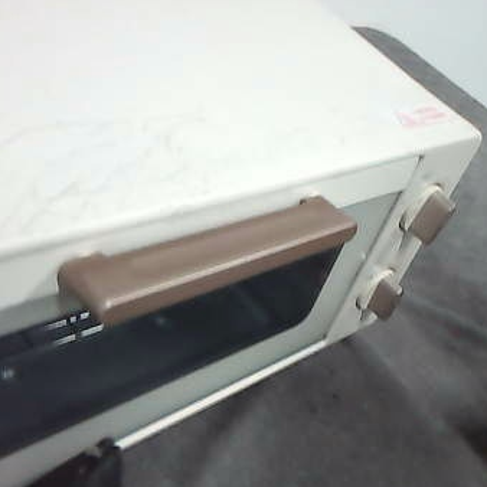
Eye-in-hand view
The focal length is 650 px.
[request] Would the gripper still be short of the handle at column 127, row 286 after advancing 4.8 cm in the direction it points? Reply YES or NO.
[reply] YES.
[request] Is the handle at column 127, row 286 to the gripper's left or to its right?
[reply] Left!
